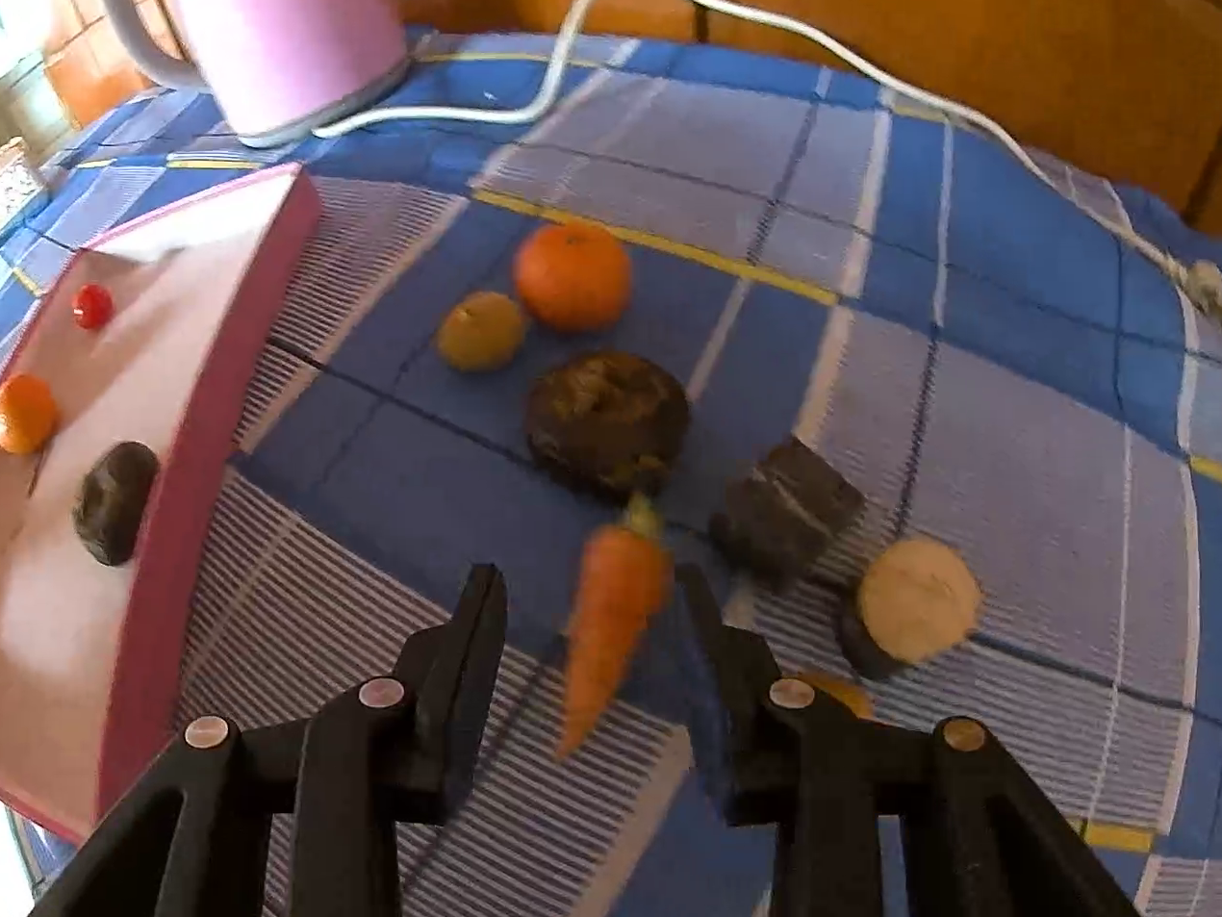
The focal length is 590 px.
Operator: With x increasing to the right across the image, is the x-coordinate of the dark wrinkled fruit at <114, 491> greater than that of the small yellow fruit at <482, 330>?
Robot: No.
Operator: If the tan round fruit at <921, 599> and the dark wrinkled fruit at <114, 491> were both pushed leftward across the camera's view, which of the tan round fruit at <921, 599> or the dark wrinkled fruit at <114, 491> would be in the lead?
Robot: The dark wrinkled fruit.
Operator: Would cropping away the right half of this picture keep the tan round fruit at <921, 599> in view?
Robot: No.
Operator: To keep the part of the blue checked cloth at <851, 273> in the shot while discarding one half, left or right, which half goes?
Robot: Left.
